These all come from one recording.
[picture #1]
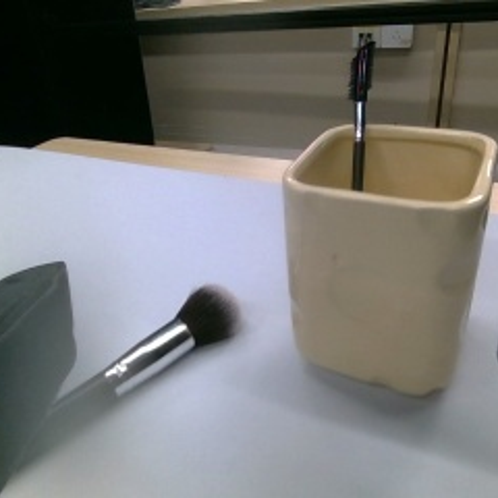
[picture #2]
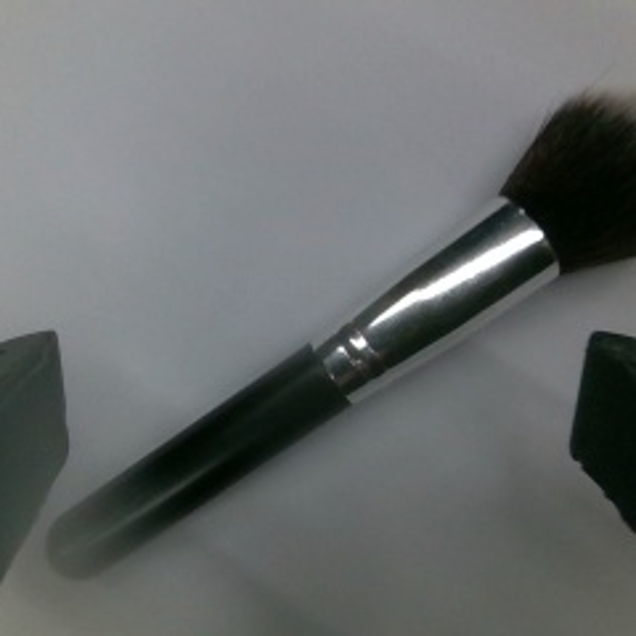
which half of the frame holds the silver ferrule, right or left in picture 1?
Left
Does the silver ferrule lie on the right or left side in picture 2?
Right
